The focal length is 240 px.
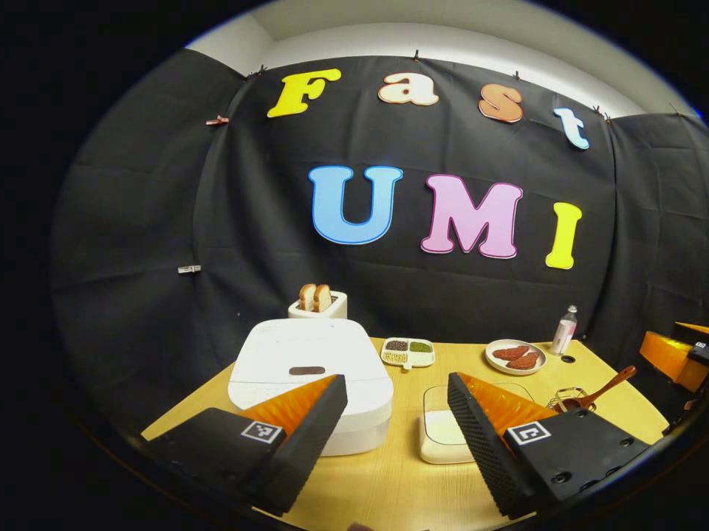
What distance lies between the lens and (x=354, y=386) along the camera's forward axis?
0.26m

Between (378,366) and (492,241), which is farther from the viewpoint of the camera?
(492,241)

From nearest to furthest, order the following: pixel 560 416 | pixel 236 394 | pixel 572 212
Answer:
pixel 560 416
pixel 236 394
pixel 572 212

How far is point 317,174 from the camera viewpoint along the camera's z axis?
792mm

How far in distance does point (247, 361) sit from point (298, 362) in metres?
0.08

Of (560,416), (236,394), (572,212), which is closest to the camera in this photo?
(560,416)

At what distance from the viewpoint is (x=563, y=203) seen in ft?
1.90

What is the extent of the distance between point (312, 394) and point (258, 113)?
3.643 feet

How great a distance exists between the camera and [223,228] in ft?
2.70

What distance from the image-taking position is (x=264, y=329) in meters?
0.43

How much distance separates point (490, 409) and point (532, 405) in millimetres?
22

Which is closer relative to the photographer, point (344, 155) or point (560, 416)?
point (560, 416)

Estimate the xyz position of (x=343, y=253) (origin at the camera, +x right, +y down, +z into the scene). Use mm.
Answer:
(-38, -47, 812)

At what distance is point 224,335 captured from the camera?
843 mm

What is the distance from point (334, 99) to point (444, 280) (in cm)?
90.4

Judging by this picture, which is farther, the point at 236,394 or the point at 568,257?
the point at 568,257

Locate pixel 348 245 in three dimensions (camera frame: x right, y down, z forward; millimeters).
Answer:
(-20, -79, 806)

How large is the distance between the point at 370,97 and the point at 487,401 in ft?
3.37

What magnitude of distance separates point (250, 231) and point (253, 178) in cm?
23.1

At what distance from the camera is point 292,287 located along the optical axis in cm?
84.3

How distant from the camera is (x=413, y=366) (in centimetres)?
56.7

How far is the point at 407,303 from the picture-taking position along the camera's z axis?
0.78 meters

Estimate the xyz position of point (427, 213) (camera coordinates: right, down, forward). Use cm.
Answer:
(23.6, -19.8, 73.6)
